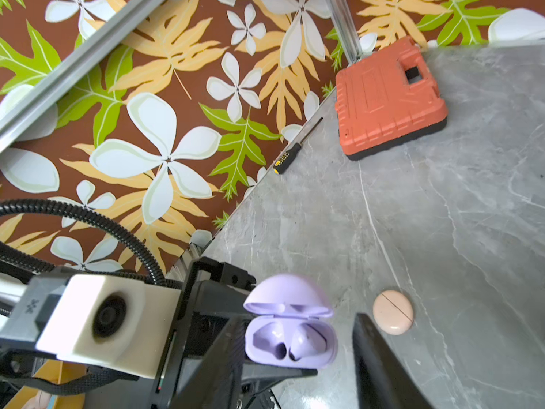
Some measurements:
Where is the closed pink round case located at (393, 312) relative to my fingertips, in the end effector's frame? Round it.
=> 13 cm to the right, then 19 cm down, then 16 cm forward.
